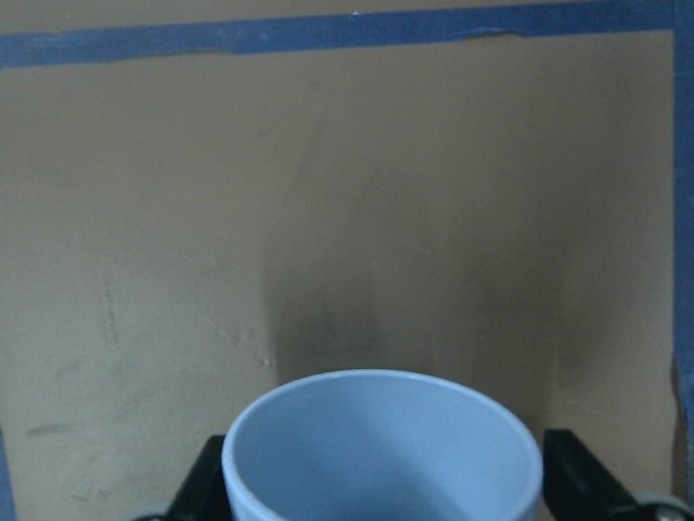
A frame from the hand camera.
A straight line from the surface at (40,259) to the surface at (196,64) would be 7.8 cm long.
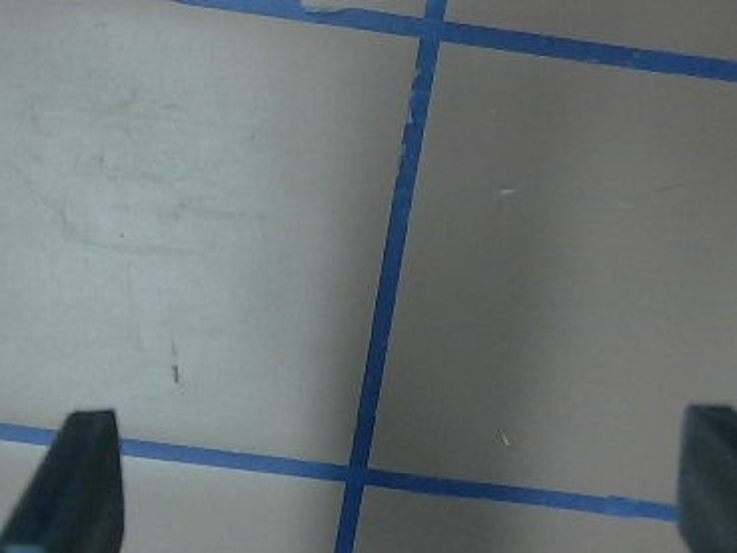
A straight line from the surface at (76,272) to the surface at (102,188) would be 4.6 cm long.
